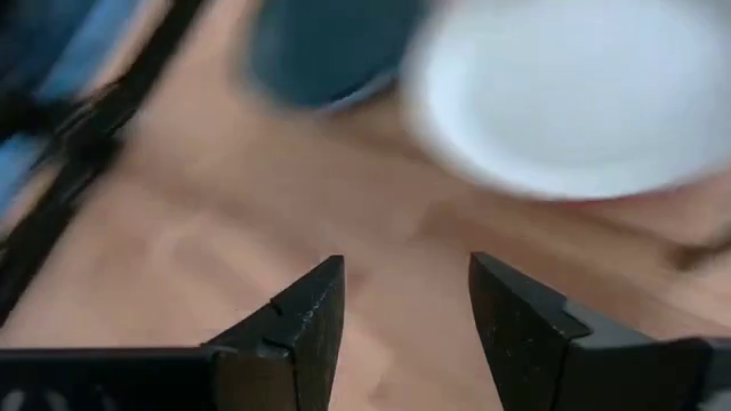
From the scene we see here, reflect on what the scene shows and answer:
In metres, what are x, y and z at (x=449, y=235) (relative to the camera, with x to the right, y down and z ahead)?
(0.060, 0.024, 0.291)

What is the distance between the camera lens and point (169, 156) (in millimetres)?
466

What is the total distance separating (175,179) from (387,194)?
0.927 ft

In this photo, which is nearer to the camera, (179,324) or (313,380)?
(313,380)

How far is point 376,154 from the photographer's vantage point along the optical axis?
34.2 cm

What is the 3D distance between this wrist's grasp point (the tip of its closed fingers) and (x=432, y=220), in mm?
195

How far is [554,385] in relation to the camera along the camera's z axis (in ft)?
0.209

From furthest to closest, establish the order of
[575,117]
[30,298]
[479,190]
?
[30,298] > [479,190] > [575,117]

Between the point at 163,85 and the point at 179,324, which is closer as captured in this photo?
the point at 179,324

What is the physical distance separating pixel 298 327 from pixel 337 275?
2.7 cm

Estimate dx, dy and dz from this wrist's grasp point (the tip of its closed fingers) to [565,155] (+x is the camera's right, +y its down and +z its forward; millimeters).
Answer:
(99, -47, 101)

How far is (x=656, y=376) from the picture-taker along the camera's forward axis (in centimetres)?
4.3

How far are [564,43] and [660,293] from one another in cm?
16.8

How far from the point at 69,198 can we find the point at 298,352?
602 mm

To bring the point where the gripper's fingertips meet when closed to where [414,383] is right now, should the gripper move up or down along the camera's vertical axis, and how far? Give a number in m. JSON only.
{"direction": "down", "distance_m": 0.110}

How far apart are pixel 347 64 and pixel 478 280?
0.254m

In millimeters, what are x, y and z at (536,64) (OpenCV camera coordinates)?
(106, -92, 240)

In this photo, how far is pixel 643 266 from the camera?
23.4 cm

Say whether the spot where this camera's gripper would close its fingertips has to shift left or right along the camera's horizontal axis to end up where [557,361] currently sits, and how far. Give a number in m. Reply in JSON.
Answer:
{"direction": "right", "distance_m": 0.021}

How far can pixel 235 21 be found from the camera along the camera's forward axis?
1.658ft

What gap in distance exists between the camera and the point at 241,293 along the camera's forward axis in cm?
35.3

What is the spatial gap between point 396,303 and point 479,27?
213 millimetres

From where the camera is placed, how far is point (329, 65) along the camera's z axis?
1.035ft

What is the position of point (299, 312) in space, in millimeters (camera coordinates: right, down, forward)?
(-14, 20, 69)

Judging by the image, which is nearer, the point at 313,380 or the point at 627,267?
the point at 313,380

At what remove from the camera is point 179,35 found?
1.811ft

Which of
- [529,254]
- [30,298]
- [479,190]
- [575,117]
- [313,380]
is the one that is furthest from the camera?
[30,298]
